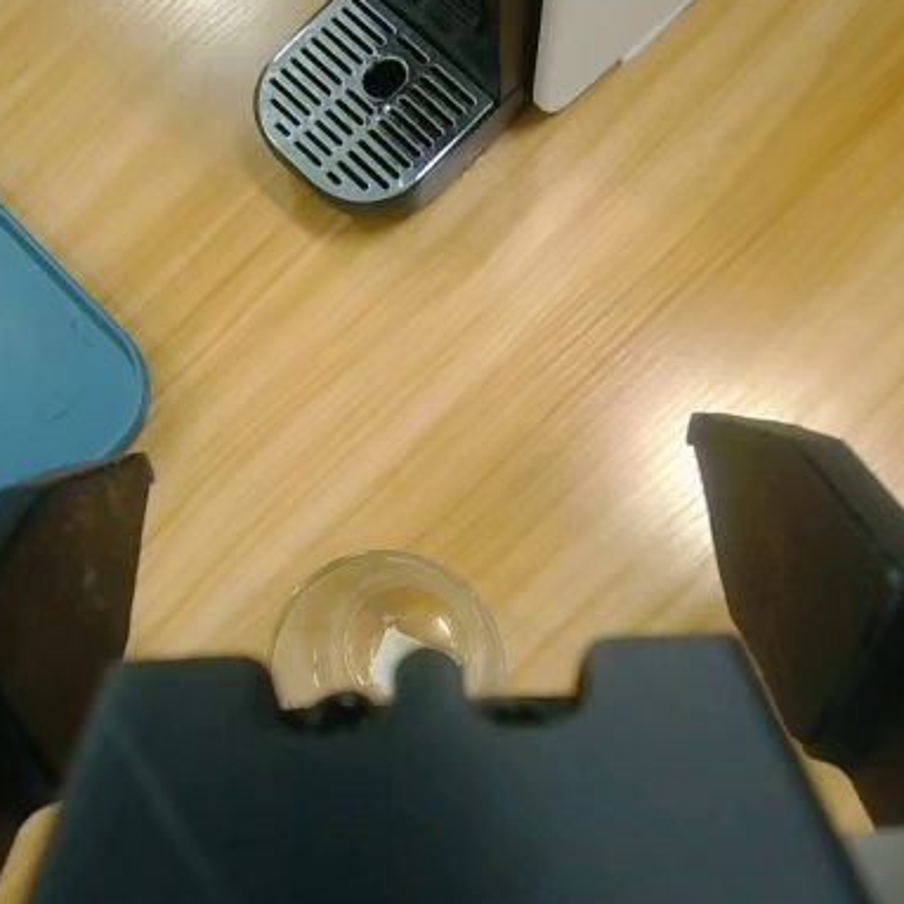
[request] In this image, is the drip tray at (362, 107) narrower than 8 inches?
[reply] yes
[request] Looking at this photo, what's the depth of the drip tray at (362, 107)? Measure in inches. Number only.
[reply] 11.0
